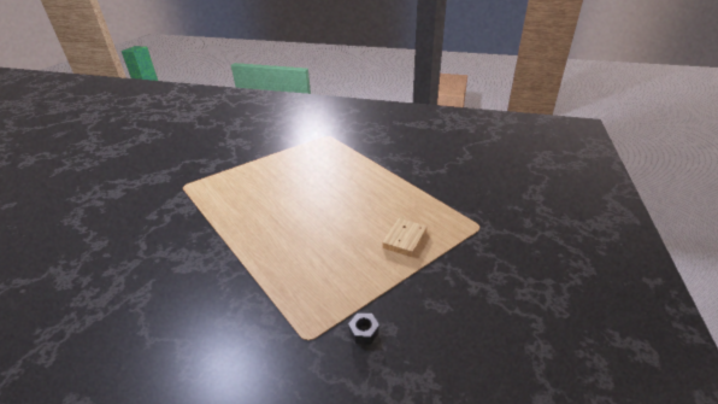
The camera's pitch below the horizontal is 36 deg.
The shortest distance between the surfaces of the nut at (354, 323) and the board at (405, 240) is 0.131m.
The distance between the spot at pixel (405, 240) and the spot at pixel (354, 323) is 0.172m.
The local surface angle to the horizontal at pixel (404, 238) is 0 deg.
